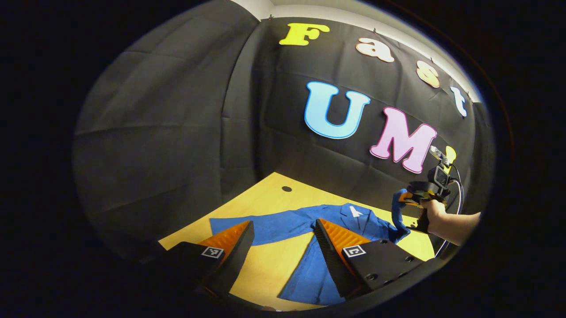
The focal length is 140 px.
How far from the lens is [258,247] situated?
315 millimetres

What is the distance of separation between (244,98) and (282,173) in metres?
0.565

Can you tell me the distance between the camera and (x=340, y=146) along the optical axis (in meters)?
0.677

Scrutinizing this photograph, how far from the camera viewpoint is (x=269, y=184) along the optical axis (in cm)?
67.1

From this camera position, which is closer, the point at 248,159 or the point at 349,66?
the point at 349,66

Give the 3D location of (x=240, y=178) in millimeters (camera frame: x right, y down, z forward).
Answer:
(-291, 126, 940)

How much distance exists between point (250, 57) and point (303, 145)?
71.5 cm

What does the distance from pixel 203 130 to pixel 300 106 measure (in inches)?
20.79

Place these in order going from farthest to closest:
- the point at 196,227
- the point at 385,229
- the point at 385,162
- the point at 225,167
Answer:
the point at 225,167
the point at 385,162
the point at 385,229
the point at 196,227

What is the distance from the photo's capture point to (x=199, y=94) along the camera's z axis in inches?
21.47

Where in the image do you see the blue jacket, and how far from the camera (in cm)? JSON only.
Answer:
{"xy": [309, 229], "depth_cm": 42.6}

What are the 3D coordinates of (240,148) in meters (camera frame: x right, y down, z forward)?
(-0.263, -0.099, 0.851)

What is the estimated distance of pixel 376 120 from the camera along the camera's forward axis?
567mm

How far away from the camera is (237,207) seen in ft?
1.489

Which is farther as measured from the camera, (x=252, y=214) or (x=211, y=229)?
(x=252, y=214)

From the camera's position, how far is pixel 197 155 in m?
0.658

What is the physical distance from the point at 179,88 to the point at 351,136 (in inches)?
34.97

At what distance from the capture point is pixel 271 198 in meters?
0.564
